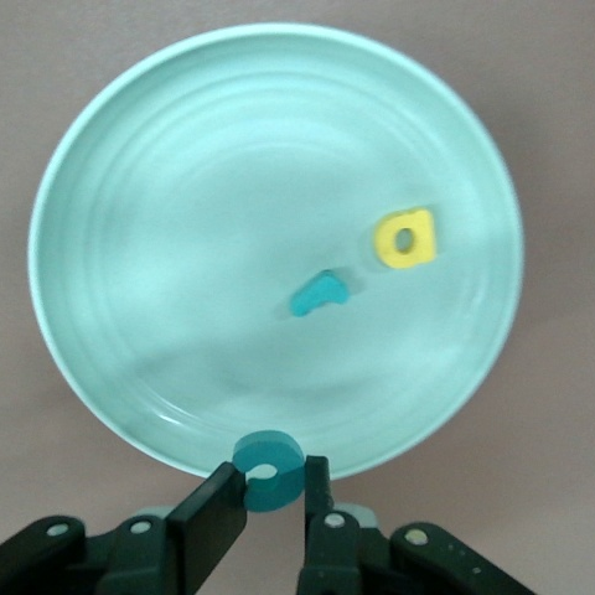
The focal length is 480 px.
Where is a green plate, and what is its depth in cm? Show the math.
Location: (148, 186)
Edges: (29, 245), (522, 254)
Size in the image = √((522 - 29)² + (254 - 245)²) = 493 px
Actual size ≈ 19.3 cm
Depth = focal length · actual size / size in the image = 480 · 19.3 / 493 = 18.8 cm
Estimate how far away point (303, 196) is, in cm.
20.2
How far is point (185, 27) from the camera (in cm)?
18.0
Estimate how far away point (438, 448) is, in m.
0.265
